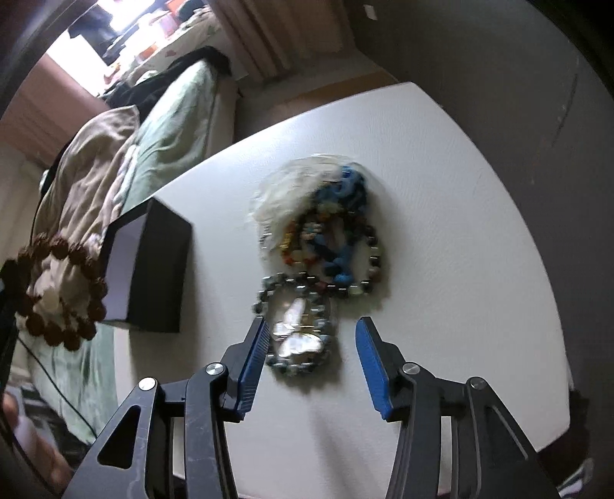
1. Depth check: is point (x=198, y=303) in front of point (x=235, y=162) from the camera's point of view?
Yes
2. How much distance separates the camera from point (x=155, y=205), in mm? A rough figure will do.
170
3. Under 300 mm from the camera, point (x=197, y=230)?
Yes
4. How far away from the viewer does point (x=289, y=417) sit, in mm? A rough figure will do.
129
5. Which is further off, point (x=207, y=342) or point (x=339, y=422)?
point (x=207, y=342)
6. what's the real distance point (x=155, y=205) to point (x=339, y=422)
In mm, please. A rough figure will do.
219
7. distance point (x=289, y=417) and point (x=198, y=303)
In mm, please. A rough figure will do.
118
8. Could you work out the distance between point (x=197, y=230) and point (x=207, y=342), in mm? A rough figure will do.
110
